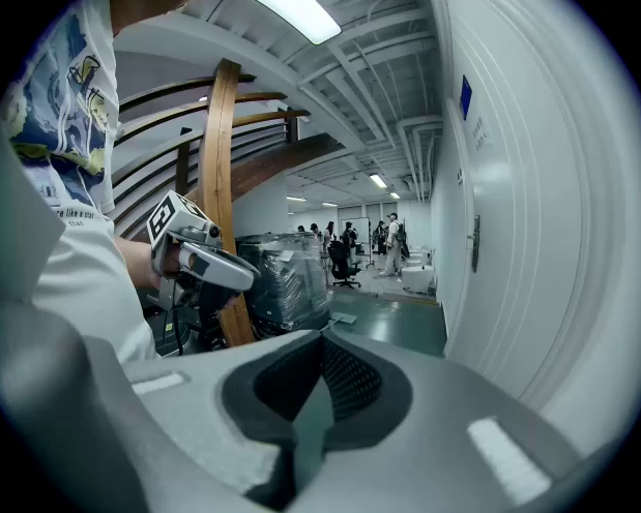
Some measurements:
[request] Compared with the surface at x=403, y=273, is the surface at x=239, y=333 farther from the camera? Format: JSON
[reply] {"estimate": false}
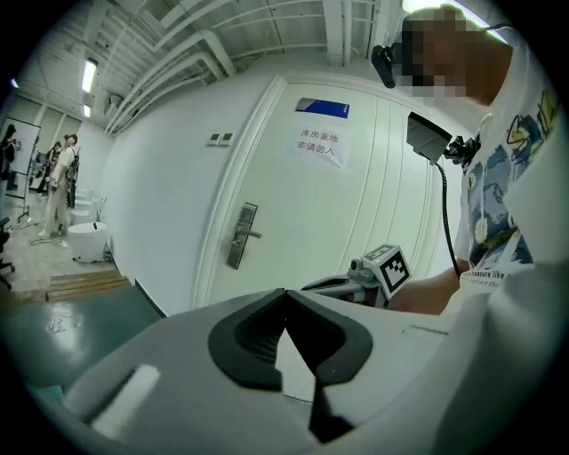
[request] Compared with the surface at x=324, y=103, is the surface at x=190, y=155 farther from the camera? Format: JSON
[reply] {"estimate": true}
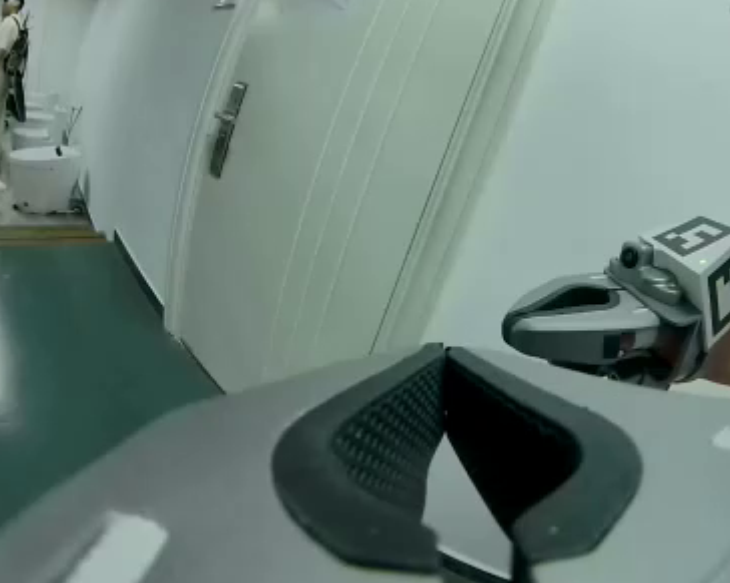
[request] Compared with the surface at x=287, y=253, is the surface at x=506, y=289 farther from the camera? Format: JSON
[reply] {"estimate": false}
